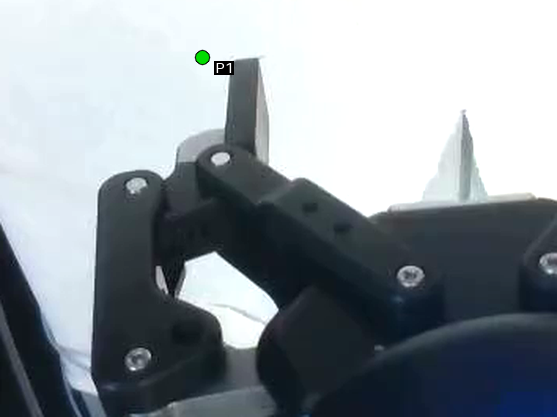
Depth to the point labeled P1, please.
66.5 cm.
